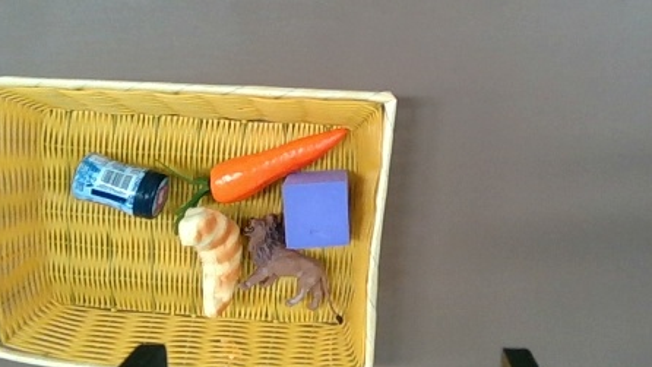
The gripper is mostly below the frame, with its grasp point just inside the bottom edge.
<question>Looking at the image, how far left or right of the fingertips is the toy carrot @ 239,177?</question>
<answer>120 mm to the left</answer>
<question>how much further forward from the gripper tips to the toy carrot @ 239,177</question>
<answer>around 387 mm</answer>
